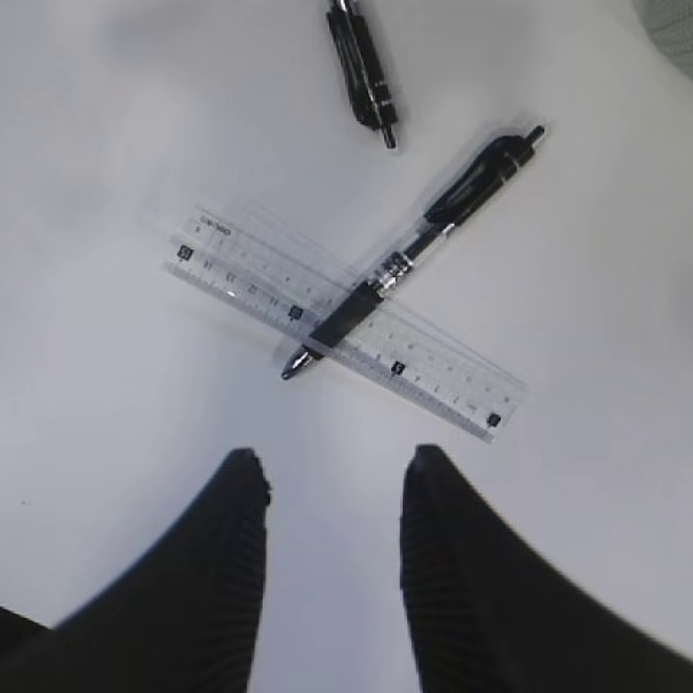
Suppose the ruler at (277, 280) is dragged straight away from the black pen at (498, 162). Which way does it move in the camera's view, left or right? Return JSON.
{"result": "left"}
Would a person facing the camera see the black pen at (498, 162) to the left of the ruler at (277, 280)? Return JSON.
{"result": "yes"}
